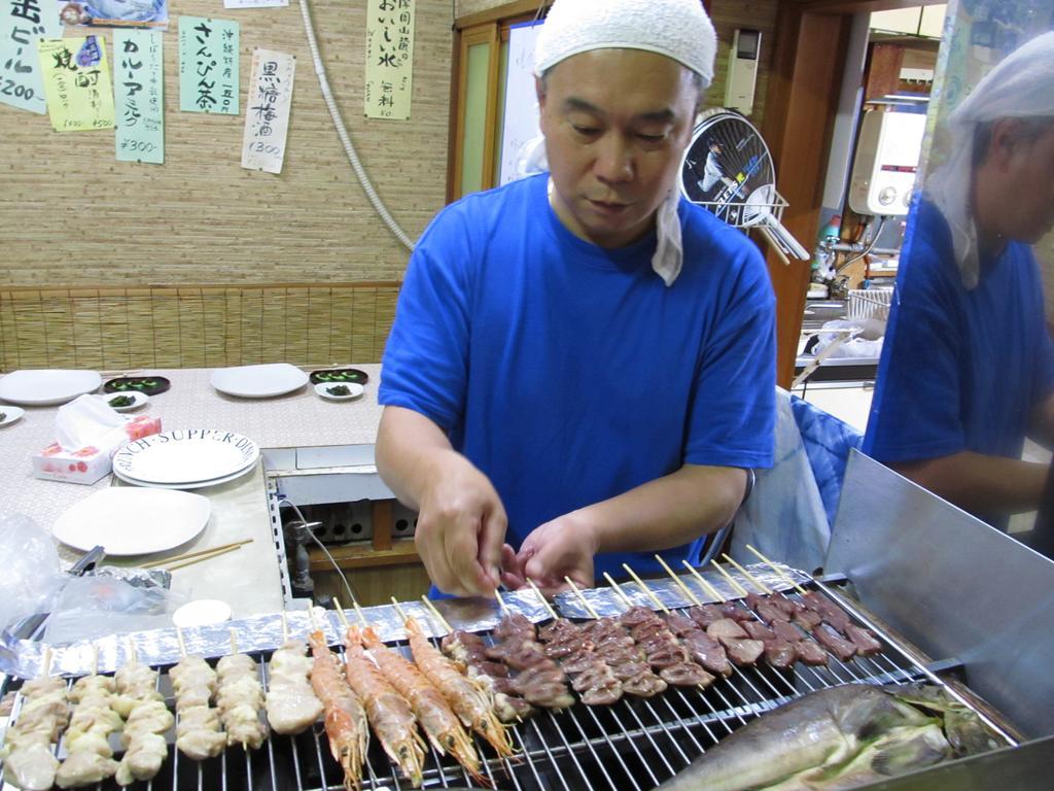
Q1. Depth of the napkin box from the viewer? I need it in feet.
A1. 5.8

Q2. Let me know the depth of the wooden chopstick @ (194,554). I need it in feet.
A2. 5.1

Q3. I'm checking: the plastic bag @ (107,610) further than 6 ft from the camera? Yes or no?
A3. no

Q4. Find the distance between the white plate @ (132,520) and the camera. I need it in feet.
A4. 5.2

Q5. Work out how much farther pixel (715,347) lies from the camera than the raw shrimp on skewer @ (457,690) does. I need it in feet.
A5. 0.9

